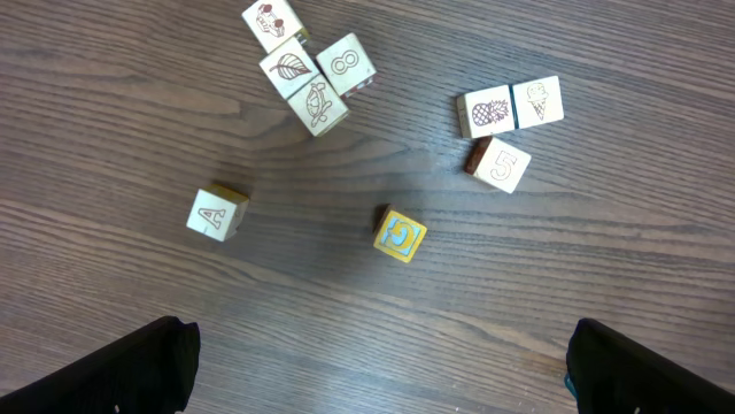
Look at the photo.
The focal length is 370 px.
Confirm or deny: the yellow cube at (402, 231) is wider than 7.2 cm.

Nope

